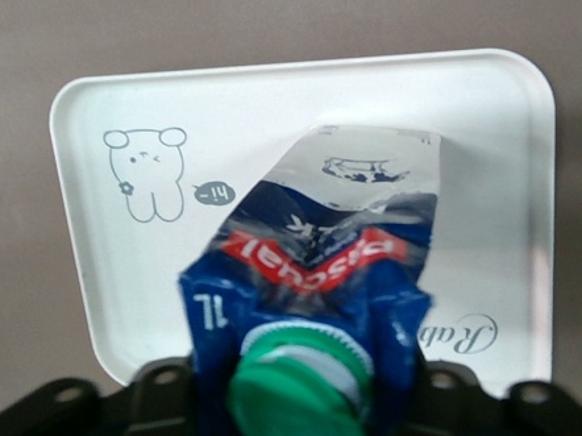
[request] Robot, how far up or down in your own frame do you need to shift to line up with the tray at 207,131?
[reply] Estimate: 2.1 in up.
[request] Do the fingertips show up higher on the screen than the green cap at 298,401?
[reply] Yes.
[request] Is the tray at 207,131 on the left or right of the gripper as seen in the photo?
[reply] Left, as far as I can tell.
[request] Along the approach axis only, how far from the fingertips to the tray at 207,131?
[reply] That'd be 6.6 in.
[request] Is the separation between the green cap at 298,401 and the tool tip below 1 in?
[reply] no
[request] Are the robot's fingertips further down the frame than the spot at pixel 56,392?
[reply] No.
